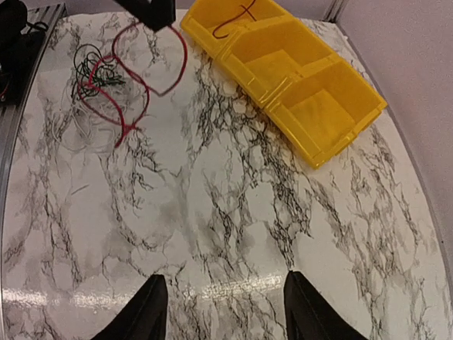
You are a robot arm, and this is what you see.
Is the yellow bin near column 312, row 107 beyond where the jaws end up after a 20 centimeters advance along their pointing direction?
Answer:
Yes
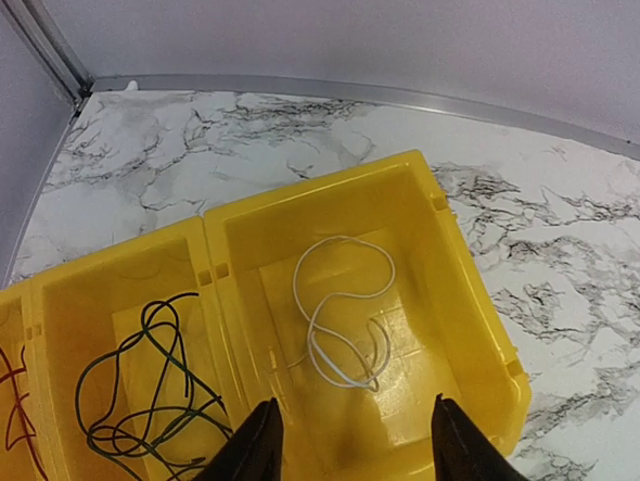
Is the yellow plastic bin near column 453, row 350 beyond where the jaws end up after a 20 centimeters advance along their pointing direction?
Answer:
No
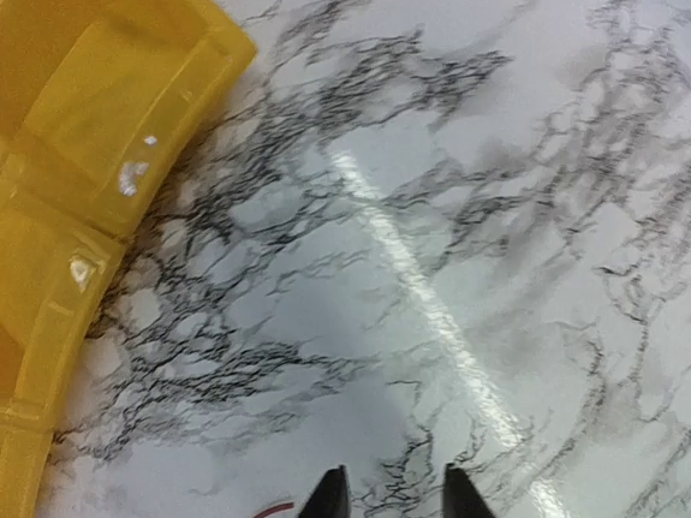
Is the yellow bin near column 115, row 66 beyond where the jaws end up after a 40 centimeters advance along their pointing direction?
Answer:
No
